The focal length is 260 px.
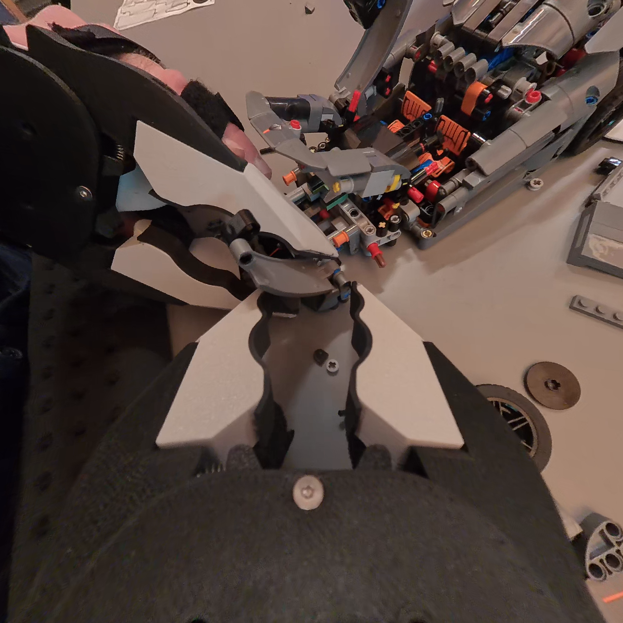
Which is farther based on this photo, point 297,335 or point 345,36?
point 345,36

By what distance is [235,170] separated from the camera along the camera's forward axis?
110 mm

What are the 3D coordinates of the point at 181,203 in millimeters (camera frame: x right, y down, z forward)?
(-58, -48, 116)

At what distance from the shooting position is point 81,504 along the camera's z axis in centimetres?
5.1

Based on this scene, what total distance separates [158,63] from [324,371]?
177mm

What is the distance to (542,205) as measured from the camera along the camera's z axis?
17.1 cm

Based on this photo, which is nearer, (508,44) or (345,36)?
(508,44)

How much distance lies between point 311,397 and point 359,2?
0.701 ft

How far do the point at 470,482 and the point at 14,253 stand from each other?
332 mm

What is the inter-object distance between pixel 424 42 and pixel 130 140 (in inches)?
7.41

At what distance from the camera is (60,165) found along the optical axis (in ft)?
0.334

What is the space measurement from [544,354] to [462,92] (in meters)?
0.155

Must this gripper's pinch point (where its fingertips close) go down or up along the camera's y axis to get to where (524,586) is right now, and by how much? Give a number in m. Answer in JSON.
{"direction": "down", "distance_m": 0.056}

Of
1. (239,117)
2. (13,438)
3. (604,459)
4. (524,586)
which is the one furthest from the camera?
(239,117)

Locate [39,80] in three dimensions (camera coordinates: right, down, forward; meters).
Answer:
(-0.090, -0.076, 0.086)

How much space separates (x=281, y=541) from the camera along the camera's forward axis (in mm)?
43

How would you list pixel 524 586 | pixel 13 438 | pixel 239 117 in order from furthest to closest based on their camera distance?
pixel 239 117 → pixel 13 438 → pixel 524 586

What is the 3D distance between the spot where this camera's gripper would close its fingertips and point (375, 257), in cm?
4.2

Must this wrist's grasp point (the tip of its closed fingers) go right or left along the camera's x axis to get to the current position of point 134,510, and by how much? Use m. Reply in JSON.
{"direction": "left", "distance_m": 0.034}

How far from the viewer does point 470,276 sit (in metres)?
0.164

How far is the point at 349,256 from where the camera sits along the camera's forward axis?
0.184 metres

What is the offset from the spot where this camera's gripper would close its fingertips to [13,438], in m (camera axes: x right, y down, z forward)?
(-0.184, 0.093, 0.008)

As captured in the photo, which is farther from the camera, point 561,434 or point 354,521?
point 561,434

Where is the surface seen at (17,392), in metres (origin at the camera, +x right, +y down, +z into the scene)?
(-0.191, 0.052, 0.170)

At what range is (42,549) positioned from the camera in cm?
13.5

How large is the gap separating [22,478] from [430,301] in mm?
261

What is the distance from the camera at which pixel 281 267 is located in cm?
11.4
